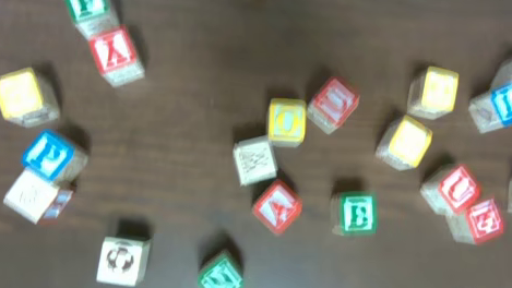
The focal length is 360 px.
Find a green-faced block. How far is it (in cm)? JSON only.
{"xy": [219, 282], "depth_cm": 27.9}
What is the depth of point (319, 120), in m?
0.31
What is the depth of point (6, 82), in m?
0.27
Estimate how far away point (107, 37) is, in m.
0.28
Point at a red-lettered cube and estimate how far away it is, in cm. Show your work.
Position in the image: (278, 205)
Endpoints: (264, 223), (292, 191)
Apparent size = √((292 − 264)² + (223 − 191)²) = 43 px
True size ≈ 3.4 cm
Depth = focal length × true size / apparent size = 360 × 3.4 / 43 = 28.5 cm
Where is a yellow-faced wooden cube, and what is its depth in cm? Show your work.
Position in the image: (25, 97)
Endpoints: (17, 70), (34, 126)
Apparent size = √((34 − 17)² + (126 − 70)²) = 59 px
True size ≈ 4.4 cm
Depth = focal length × true size / apparent size = 360 × 4.4 / 59 = 26.8 cm
